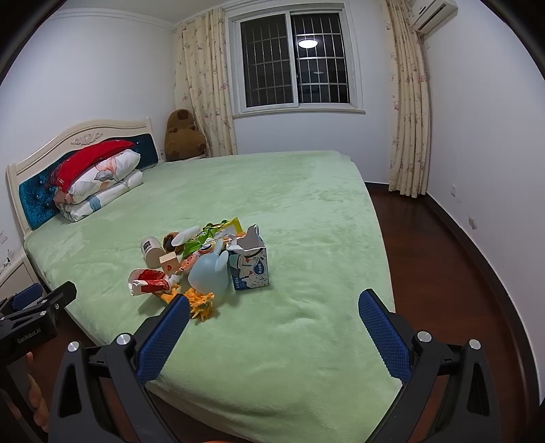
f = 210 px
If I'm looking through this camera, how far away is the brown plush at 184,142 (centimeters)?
213.9 centimeters
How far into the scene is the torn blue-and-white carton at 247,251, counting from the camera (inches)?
11.4 inches
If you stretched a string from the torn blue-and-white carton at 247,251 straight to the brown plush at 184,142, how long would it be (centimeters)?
240.4 centimeters
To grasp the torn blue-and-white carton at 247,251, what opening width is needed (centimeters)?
5.4 centimeters
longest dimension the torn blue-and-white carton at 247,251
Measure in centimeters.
8.0 centimeters
